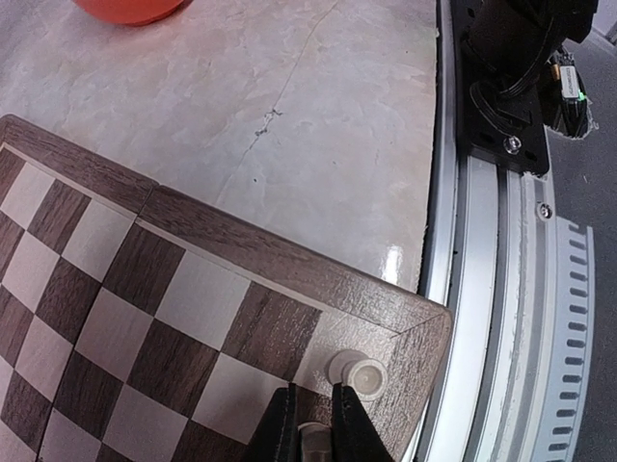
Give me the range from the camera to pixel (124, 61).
19.6 cm from the camera.
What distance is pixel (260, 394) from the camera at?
Somewhere near 11.8 cm.
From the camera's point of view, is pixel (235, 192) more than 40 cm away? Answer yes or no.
no
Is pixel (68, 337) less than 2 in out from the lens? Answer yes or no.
no
